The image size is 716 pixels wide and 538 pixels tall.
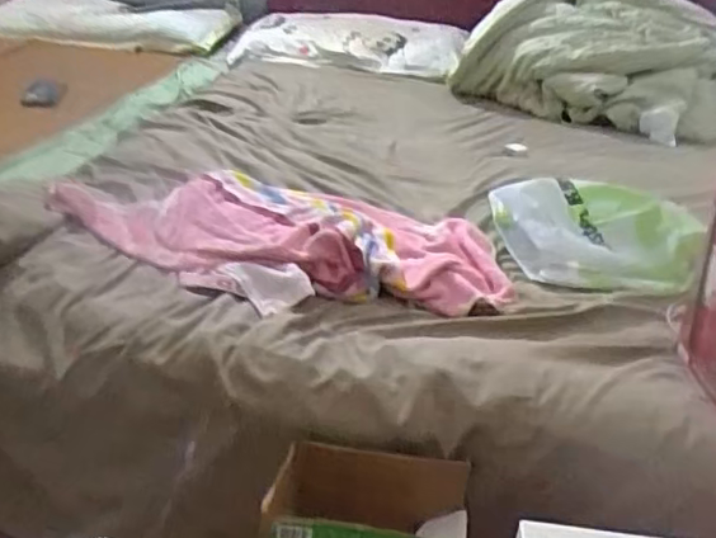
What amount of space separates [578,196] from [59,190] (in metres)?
0.792

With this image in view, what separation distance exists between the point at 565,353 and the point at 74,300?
0.594 metres

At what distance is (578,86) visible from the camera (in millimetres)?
1806

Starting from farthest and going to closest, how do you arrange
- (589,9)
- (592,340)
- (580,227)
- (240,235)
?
(589,9) > (580,227) > (240,235) > (592,340)

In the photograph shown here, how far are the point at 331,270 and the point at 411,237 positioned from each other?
190 mm

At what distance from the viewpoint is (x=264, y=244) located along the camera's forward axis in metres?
1.012

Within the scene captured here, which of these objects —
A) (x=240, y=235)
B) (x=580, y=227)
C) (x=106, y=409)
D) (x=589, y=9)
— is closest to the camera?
(x=106, y=409)

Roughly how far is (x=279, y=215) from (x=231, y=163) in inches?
14.81

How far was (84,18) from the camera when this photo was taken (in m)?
2.413

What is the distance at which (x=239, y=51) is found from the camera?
2.292 metres

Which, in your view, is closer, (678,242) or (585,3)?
(678,242)

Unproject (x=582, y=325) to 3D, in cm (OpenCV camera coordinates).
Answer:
(28.5, 7.2, 95.5)

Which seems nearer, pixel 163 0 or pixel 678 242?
pixel 678 242

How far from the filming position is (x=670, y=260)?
1.115 metres

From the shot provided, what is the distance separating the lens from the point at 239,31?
2.345 meters

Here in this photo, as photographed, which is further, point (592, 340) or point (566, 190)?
point (566, 190)

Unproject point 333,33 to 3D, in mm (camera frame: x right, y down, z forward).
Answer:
(-72, -687, 2192)

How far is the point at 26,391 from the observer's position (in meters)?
0.838

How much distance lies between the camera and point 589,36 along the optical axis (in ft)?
6.041

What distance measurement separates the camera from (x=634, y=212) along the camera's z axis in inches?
45.69

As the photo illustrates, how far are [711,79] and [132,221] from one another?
4.672ft

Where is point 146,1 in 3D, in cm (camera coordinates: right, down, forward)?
(-69.4, -87.8, 246.9)

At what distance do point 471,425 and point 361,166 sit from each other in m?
0.767
